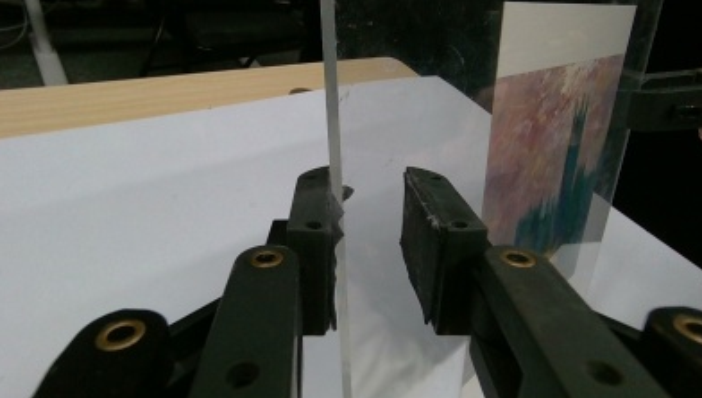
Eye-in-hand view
Can you see whether pixel (389, 69) or pixel (292, 259) is farther from the camera?
1: pixel (389, 69)
2: pixel (292, 259)
Answer: 1
How far back from the lens is pixel (525, 298)?
1: 0.138 m
2: 0.066 m
3: 0.045 m
4: 0.095 m
Answer: 2
how far away is pixel (414, 221) from the camera in this shot
1: 0.049 m
2: 0.024 m
3: 0.100 m
Answer: 3
